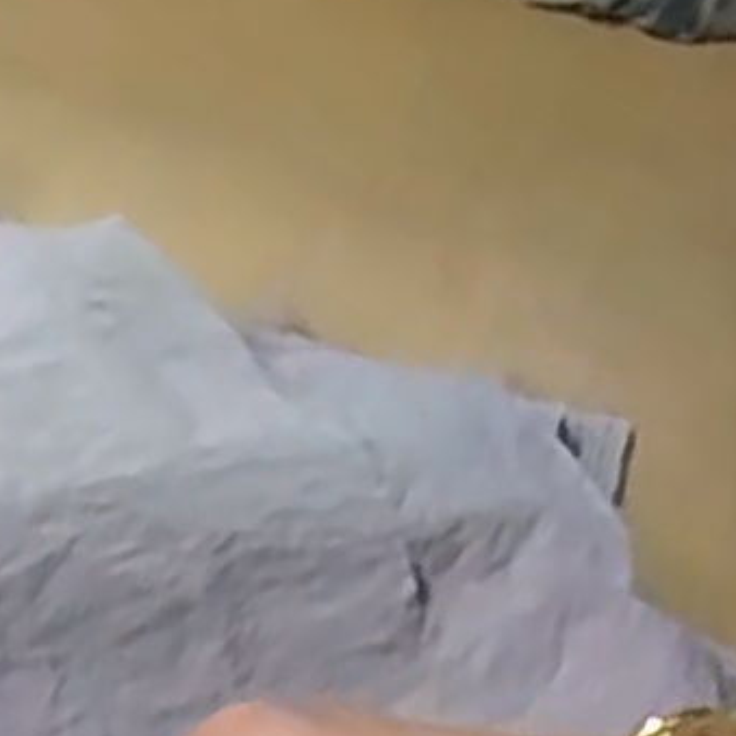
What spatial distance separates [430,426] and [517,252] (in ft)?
0.465

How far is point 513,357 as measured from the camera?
1.531 ft

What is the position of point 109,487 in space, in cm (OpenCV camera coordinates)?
(-5.1, 2.4, 31.2)

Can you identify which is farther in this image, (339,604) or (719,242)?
(719,242)

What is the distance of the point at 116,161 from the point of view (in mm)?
512

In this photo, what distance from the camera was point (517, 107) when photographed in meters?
0.540

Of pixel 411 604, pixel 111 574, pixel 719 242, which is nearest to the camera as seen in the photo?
pixel 111 574

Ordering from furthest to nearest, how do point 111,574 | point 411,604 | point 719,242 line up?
point 719,242
point 411,604
point 111,574

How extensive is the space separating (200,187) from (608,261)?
5.10 inches

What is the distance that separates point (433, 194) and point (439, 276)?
37 mm

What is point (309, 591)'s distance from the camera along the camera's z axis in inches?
13.03

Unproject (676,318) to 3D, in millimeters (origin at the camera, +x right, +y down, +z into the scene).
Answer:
(89, -15, 473)

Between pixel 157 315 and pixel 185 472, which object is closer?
pixel 185 472

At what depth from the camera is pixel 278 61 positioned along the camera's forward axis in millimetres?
543

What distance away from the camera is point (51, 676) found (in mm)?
304

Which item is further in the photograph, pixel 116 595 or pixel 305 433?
pixel 305 433

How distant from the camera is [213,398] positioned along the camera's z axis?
13.65 inches

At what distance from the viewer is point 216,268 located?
19.37 inches

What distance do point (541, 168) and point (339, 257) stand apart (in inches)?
3.01

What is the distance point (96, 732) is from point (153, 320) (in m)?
0.097

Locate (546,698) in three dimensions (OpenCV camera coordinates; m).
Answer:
(0.037, 0.069, 0.345)

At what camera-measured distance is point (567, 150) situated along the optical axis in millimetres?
529

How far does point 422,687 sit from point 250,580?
4.4 cm
